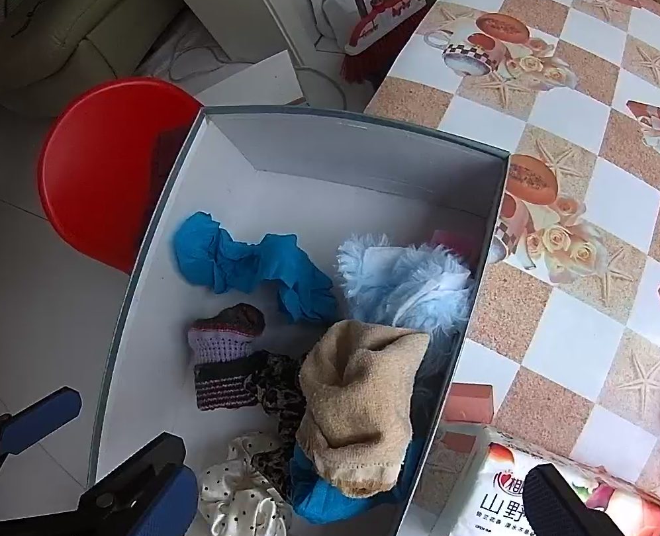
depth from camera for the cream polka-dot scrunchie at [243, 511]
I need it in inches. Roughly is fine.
9 in
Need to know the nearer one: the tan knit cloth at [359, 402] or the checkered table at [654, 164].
The tan knit cloth
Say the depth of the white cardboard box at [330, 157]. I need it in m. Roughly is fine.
0.29 m
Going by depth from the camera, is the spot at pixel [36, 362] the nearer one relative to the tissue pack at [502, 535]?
No
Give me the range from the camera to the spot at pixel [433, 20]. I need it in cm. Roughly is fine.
35 cm
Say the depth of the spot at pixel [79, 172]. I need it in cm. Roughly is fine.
56 cm
